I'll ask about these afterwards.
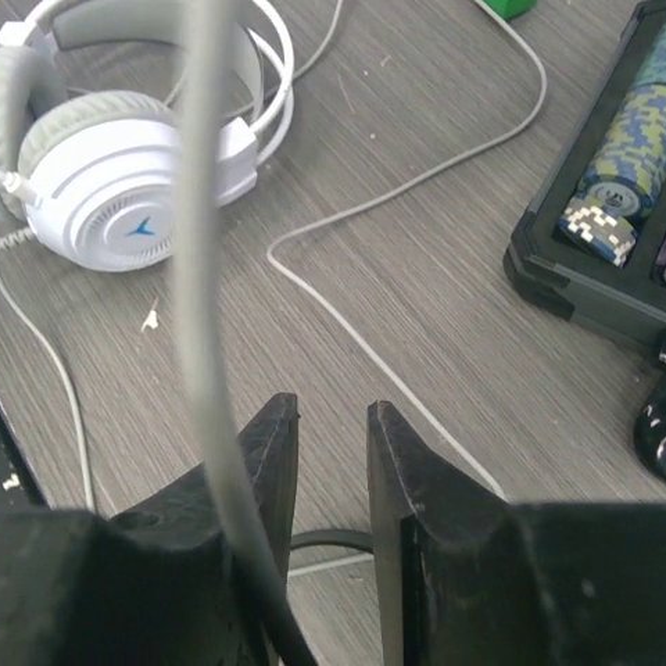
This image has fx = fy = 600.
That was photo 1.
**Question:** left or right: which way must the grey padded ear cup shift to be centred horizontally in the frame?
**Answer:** right

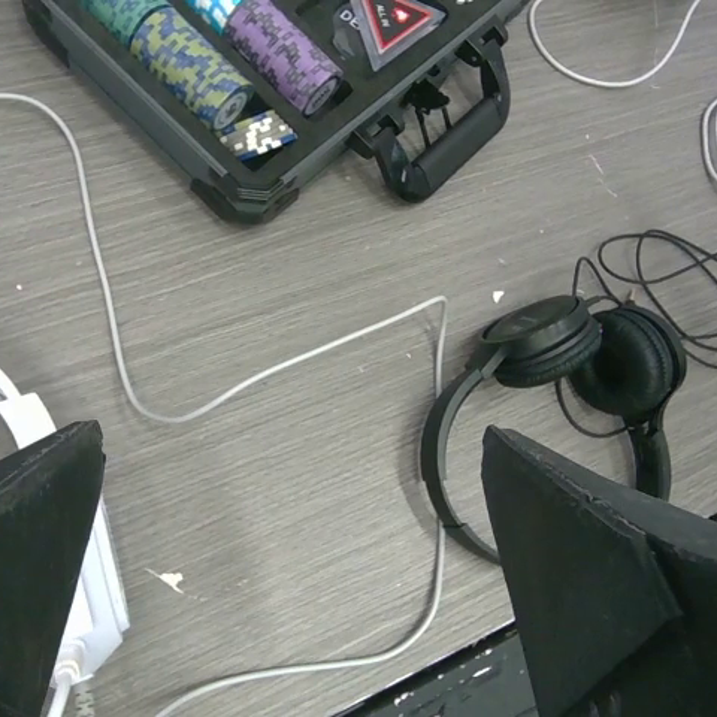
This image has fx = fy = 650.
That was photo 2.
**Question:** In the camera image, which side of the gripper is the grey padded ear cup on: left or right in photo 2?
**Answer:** right

